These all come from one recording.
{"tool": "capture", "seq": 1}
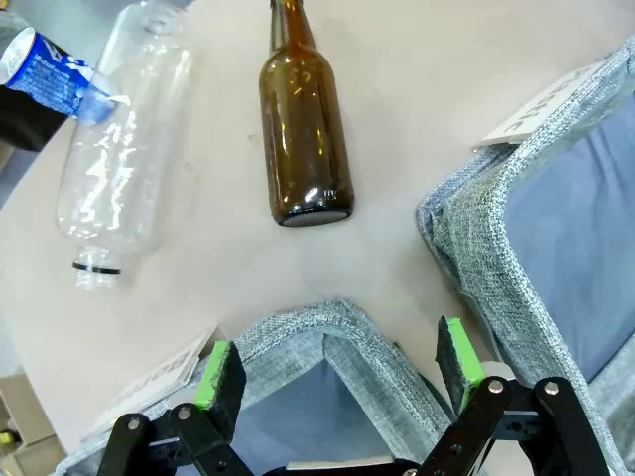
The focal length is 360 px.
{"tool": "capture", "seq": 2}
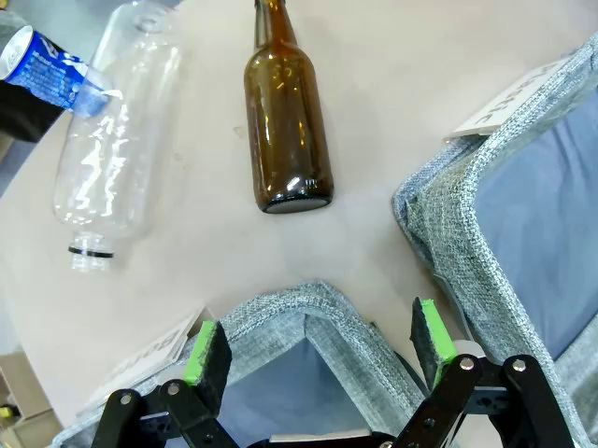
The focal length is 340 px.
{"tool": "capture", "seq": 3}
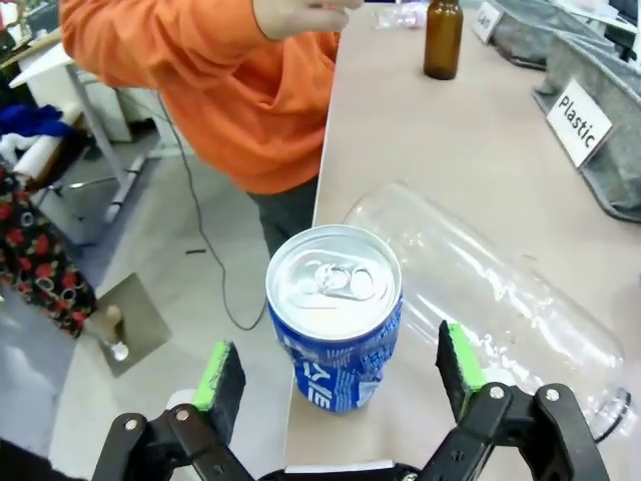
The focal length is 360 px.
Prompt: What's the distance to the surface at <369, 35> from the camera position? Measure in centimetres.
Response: 61.6 cm

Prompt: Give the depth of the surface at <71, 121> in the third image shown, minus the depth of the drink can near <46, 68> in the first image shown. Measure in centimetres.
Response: 120.7 cm

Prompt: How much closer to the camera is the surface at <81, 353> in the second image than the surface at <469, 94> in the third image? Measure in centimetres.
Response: 17.3 cm

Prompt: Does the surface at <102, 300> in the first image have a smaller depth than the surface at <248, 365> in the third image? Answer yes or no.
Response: yes

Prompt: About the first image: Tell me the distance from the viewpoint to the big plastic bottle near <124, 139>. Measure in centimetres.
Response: 27.8 cm

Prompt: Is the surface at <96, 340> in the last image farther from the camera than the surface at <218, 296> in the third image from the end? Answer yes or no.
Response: yes

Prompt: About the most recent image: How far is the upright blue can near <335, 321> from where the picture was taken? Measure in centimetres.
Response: 12.5 cm

